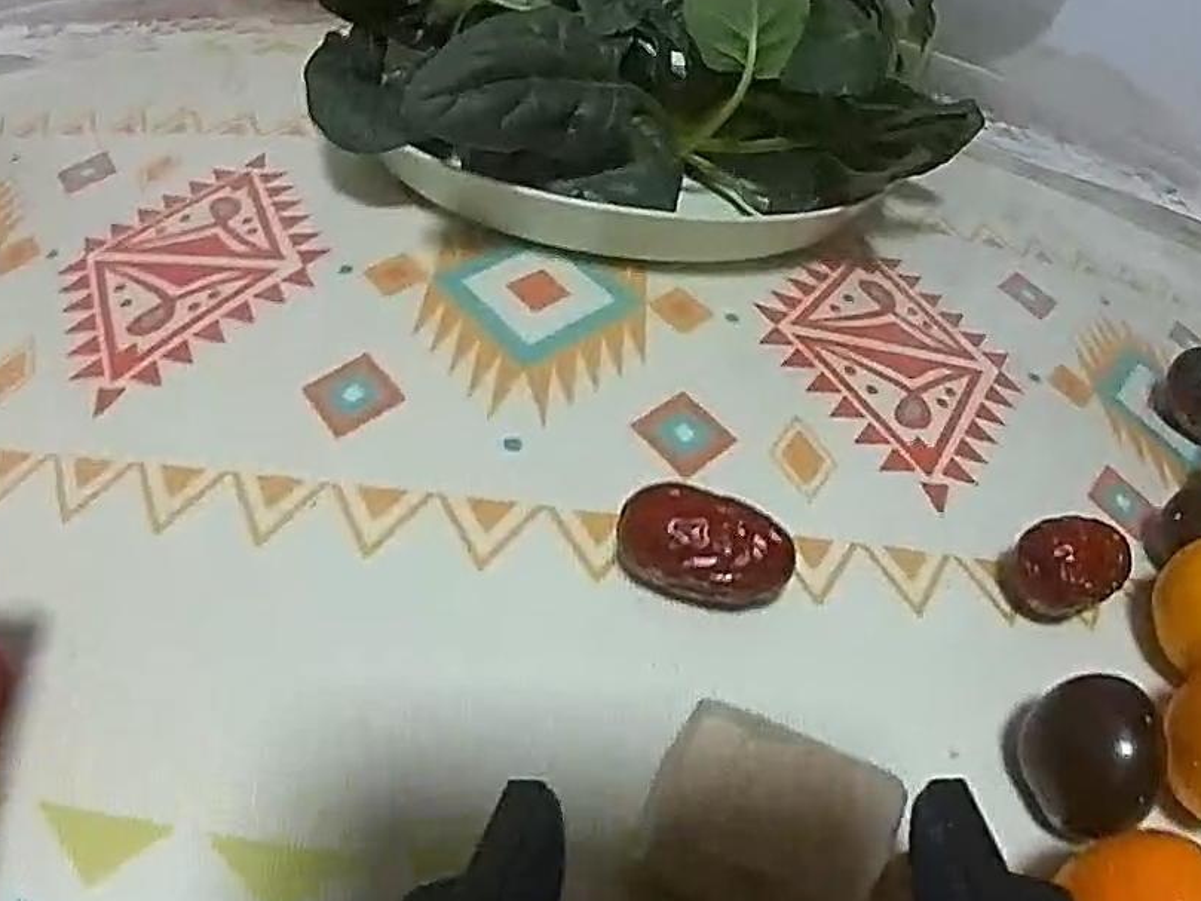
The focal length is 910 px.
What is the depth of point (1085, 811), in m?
0.141
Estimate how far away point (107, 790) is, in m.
0.113
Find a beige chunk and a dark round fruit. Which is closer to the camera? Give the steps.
Beige chunk: at (774, 829), depth ≈ 10.9 cm
Dark round fruit: at (1087, 748), depth ≈ 14.0 cm
Depths: 10.9 < 14.0
Closer to the camera: beige chunk
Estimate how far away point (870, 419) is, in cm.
21.1
